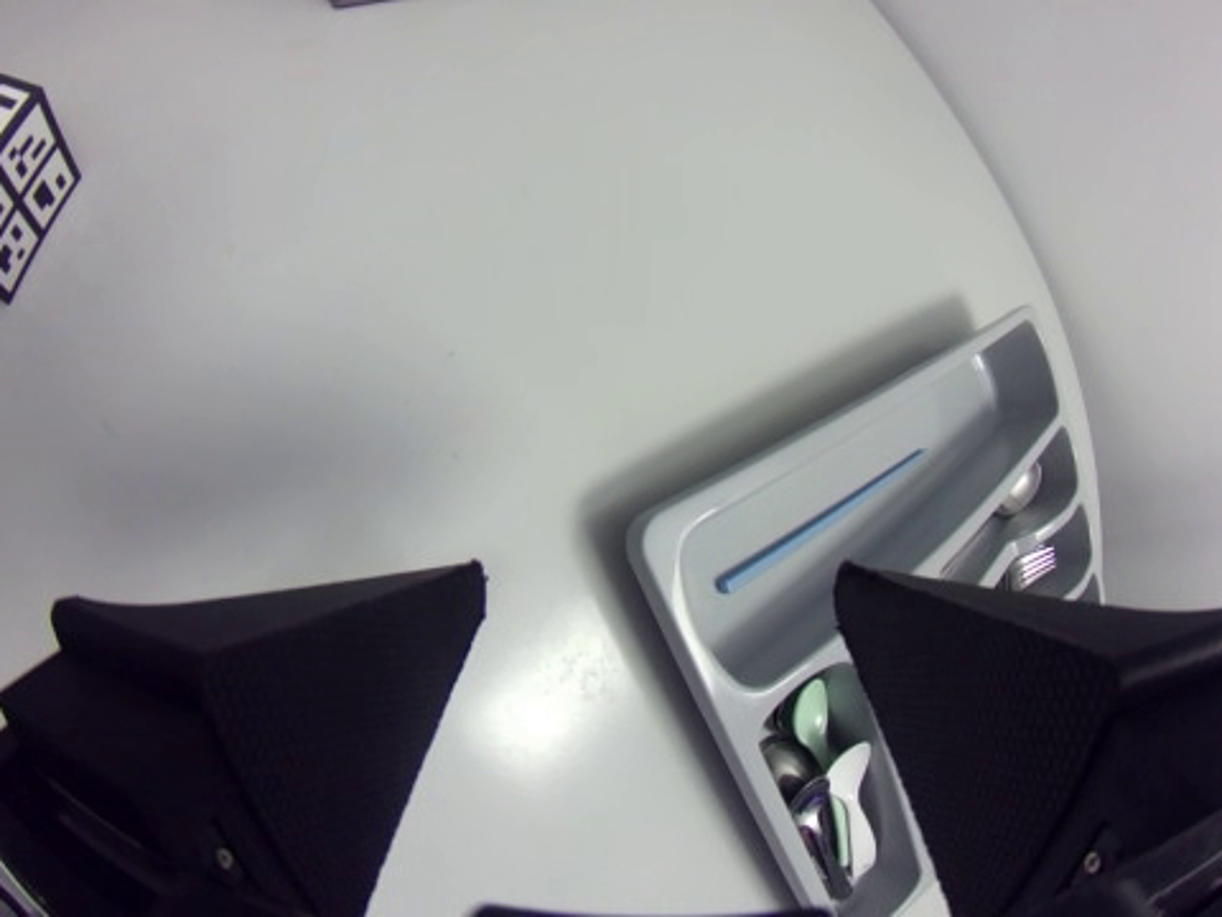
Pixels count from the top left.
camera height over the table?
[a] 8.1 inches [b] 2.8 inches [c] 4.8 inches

a

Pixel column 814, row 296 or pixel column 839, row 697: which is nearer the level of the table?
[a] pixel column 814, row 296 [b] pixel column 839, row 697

a

